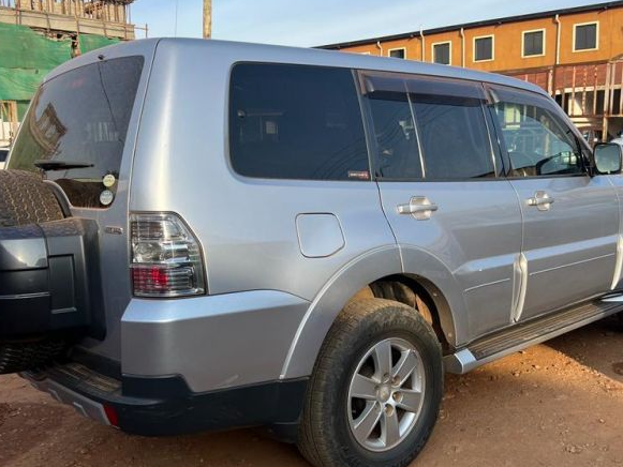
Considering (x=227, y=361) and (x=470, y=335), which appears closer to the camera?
(x=227, y=361)

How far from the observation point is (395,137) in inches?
119

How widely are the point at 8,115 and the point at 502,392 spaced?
53.8 ft

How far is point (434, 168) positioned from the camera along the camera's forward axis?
10.4 ft

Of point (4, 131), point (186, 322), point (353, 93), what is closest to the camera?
point (186, 322)

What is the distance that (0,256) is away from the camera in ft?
7.64

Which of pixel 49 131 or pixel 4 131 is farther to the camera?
pixel 4 131

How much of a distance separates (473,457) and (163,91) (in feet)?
7.34

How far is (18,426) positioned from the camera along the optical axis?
11.9ft

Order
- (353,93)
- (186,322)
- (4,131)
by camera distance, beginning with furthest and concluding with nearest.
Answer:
(4,131)
(353,93)
(186,322)

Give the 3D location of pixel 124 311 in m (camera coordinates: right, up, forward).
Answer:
(-0.67, -0.28, 2.28)

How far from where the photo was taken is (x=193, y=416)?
2316 millimetres

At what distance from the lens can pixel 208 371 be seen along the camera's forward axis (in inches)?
89.6

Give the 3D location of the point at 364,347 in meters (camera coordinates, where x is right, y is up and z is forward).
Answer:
(0.23, -0.49, 2.67)

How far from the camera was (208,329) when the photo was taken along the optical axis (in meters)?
2.24

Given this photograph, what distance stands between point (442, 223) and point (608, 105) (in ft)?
35.9

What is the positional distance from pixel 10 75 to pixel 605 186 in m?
23.0

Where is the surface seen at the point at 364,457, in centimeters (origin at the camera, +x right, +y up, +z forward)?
(23, -99, 272)

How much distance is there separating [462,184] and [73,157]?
1885 millimetres

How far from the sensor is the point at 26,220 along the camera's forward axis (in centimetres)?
249

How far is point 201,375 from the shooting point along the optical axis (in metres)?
2.27

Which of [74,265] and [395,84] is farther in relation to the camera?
[395,84]

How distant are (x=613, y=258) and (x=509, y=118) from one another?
1379mm
